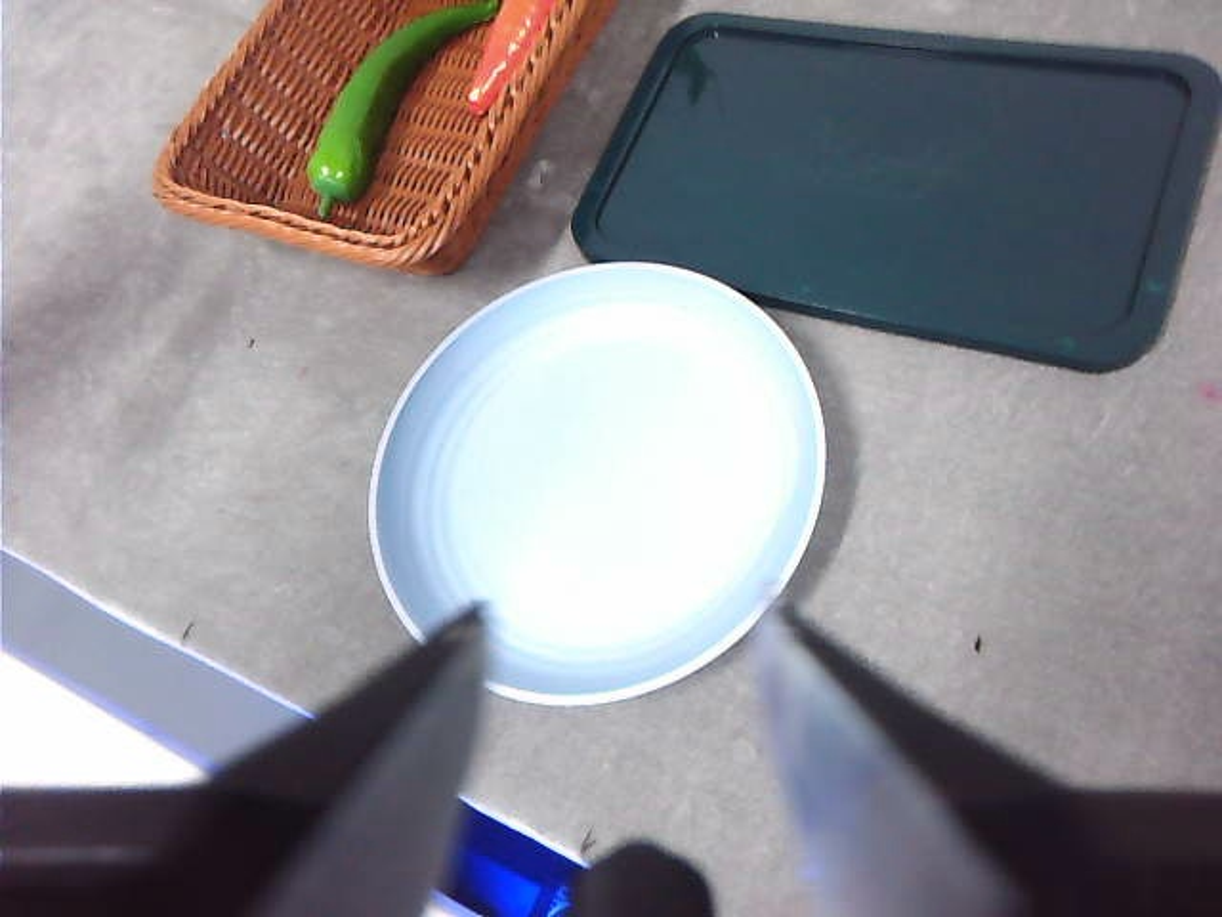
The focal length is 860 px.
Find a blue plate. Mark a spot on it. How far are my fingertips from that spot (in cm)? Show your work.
Where the fingertips would meet: at (633, 662), depth ~ 12.3 cm
Blue plate: at (596, 474), depth ~ 38.5 cm
Ahead = object depth - fingertip depth = 38.5 - 12.3 = 26.2 cm
Right of the fingertips ~ -1.4 cm
Down from the fingertips ~ -2.1 cm
Straight-line distance = sqrt(ahead**2 + right**2 + down**2) = sqrt(26.2**2 + (-1.4)**2 + (-2.1)**2) = 26.3 cm
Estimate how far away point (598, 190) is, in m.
0.45
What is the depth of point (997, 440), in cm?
34.5
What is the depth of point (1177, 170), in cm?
36.5
